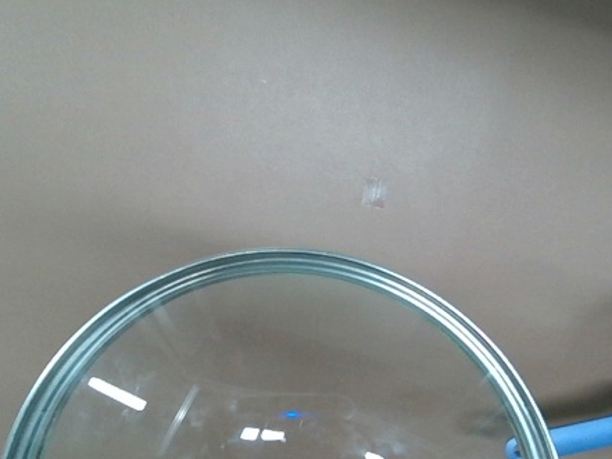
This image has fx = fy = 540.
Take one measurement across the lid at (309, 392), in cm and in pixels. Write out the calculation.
Actual size: about 15.7 cm
Endpoints: (31, 392), (528, 393)
Apparent size = sqrt((528 - 31)^2 + (393 - 392)^2) = 497 px
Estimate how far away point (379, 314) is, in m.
0.492
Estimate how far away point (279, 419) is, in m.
0.457
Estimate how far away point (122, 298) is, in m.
0.174
